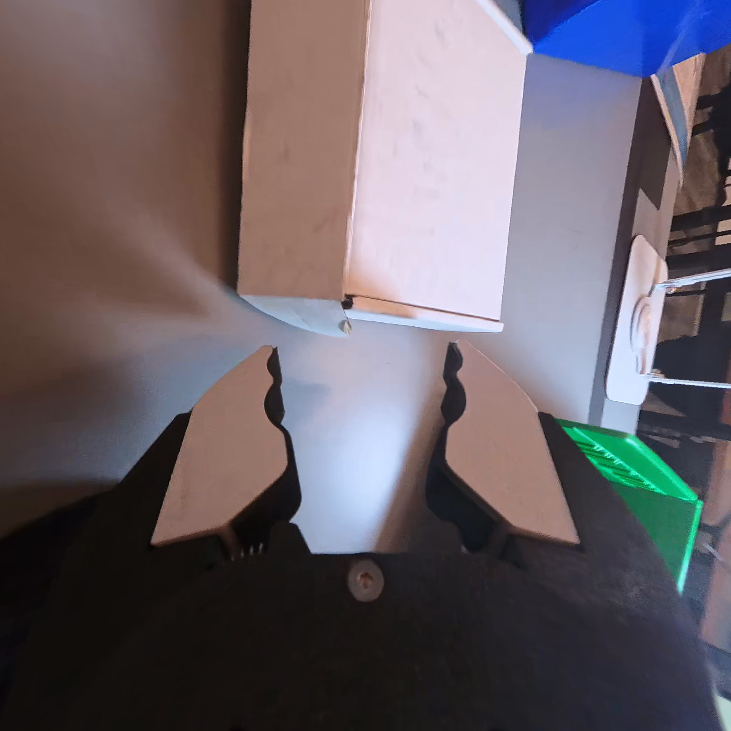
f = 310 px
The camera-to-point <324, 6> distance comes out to 11.4 cm.
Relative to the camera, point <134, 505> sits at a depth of 6.4 cm.
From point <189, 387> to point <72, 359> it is 4.1 cm.
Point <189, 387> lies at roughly 14.2 cm from the camera.
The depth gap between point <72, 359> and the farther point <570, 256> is 20.4 cm.
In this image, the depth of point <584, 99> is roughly 30.5 cm.
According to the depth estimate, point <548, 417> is 8.7 cm from the camera.
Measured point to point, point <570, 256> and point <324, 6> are 31.1 cm apart.
